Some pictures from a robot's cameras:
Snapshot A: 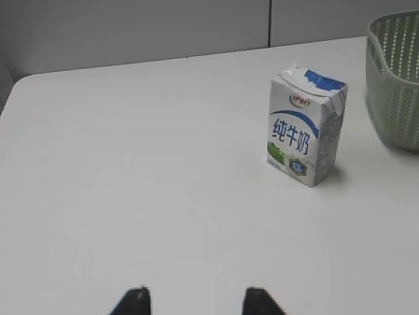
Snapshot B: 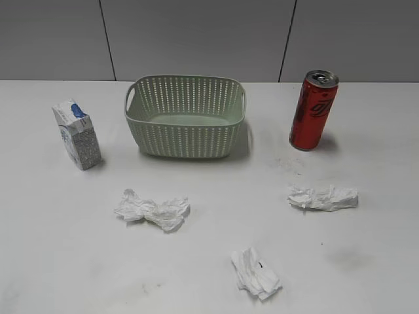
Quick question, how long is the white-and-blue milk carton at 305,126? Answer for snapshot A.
4.3 inches

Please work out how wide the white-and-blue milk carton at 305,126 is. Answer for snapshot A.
2.7 inches

